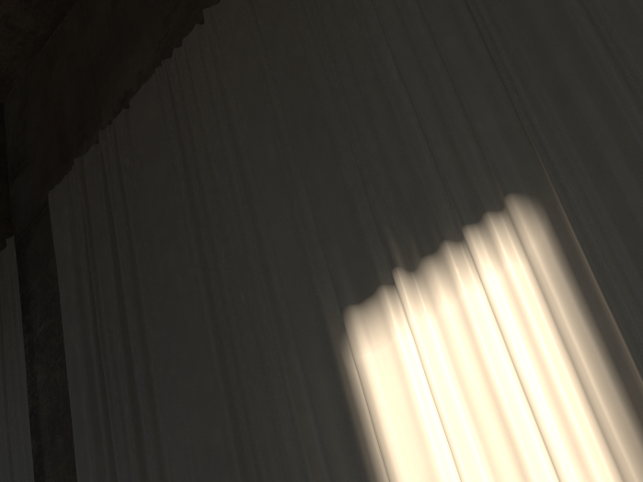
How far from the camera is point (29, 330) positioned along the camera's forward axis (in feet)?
35.0

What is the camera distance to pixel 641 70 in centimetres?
532

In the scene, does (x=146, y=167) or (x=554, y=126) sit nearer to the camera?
(x=554, y=126)

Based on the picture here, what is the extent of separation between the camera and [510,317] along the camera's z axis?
5415 millimetres

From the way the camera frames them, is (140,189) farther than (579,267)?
Yes

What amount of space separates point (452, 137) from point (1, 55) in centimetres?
876

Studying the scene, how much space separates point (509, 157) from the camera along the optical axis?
19.1 ft

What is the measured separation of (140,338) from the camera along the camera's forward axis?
8416mm

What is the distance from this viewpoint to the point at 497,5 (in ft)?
20.6

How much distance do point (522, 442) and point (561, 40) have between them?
9.09 feet

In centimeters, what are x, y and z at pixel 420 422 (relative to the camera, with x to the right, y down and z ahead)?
(71, 129, 566)

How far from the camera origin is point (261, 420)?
6821mm

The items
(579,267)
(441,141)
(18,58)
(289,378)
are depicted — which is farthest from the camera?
(18,58)

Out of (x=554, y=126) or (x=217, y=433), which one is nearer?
(x=554, y=126)

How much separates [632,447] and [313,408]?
2620 mm

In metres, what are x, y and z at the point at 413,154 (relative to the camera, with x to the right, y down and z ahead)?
(0.71, -0.66, 6.41)

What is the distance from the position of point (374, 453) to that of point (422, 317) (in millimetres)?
1079

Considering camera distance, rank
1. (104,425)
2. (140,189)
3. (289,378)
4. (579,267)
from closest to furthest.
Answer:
(579,267) → (289,378) → (104,425) → (140,189)

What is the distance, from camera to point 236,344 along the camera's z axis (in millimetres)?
7382

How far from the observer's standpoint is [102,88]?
10869mm

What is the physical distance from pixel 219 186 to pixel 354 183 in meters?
1.90

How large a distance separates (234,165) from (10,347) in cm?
460

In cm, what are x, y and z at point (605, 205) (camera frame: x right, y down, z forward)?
(180, -22, 520)
